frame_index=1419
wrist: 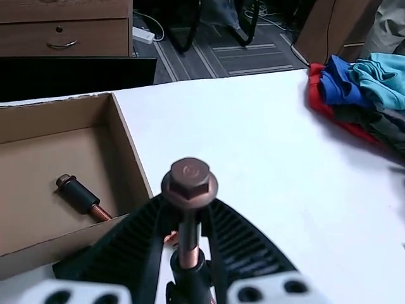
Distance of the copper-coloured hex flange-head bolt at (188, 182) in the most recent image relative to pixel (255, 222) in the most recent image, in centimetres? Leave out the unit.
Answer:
23.9
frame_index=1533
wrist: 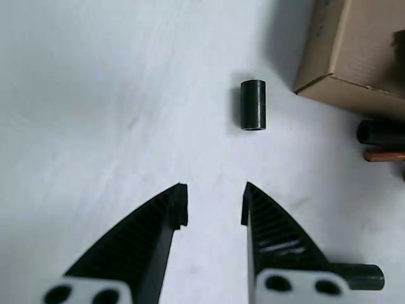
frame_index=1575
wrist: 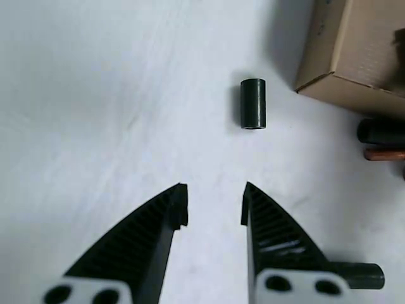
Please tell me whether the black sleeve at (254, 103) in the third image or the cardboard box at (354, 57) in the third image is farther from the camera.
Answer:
cardboard box
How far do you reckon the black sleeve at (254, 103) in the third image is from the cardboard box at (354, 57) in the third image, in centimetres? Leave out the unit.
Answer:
10.9
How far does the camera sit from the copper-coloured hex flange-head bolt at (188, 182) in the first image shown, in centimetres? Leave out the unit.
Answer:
11.5
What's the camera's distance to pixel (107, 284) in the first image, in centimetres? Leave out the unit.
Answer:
7.8
